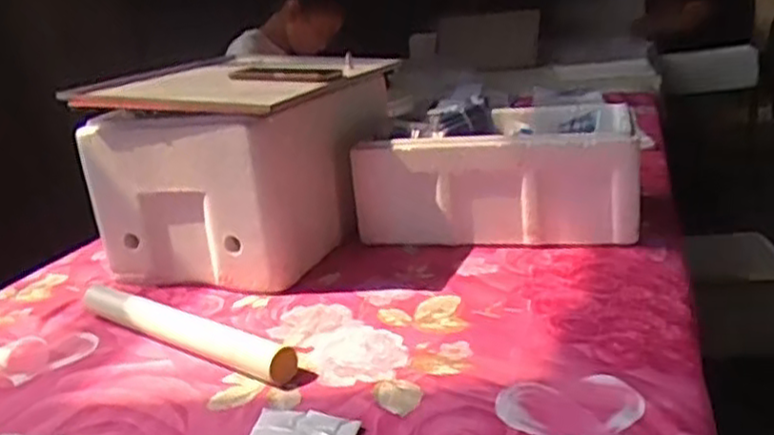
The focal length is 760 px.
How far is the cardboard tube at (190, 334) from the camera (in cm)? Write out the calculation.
Opposite edges: (83, 299), (297, 371)
True span ≈ 25.6 cm
Apparent span = √((297 − 83)² + (371 − 299)²) = 226 px
Depth = focal length × true span ÷ apparent span = 760 × 25.6 ÷ 226 = 86.1 cm
